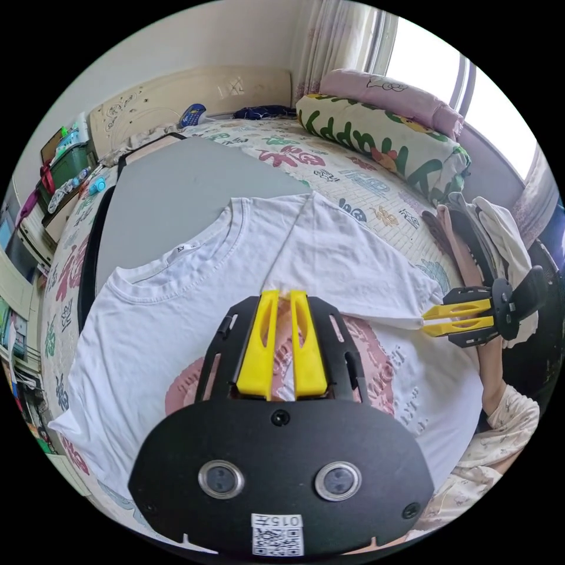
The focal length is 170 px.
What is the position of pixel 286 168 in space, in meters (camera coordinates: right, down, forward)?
(0.008, -0.451, 0.533)

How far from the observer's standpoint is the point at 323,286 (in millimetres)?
289

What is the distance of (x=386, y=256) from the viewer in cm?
33.9

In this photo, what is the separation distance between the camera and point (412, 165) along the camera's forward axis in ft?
1.97

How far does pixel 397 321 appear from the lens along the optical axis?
0.26 meters

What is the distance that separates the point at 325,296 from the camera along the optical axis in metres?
0.28

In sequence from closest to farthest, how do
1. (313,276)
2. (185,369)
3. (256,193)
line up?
(185,369)
(313,276)
(256,193)

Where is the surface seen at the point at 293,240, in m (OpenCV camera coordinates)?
(0.019, -0.095, 0.330)

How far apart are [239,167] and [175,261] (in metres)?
0.46

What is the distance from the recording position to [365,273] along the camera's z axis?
31.1cm

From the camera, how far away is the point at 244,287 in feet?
0.91

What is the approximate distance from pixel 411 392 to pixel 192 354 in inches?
15.05

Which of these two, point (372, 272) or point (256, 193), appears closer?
point (372, 272)

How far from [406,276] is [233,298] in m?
0.37

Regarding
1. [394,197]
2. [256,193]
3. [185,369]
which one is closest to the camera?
[185,369]

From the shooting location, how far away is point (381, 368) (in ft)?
0.75

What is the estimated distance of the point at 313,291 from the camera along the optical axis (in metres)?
0.28

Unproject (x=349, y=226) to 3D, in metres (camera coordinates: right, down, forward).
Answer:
(0.158, -0.148, 0.371)

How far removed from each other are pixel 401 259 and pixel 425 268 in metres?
0.14

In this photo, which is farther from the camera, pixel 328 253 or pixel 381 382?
pixel 328 253

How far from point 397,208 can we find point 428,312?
17.64 inches

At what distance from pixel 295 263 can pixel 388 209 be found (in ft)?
1.53

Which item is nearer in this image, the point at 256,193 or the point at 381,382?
the point at 381,382
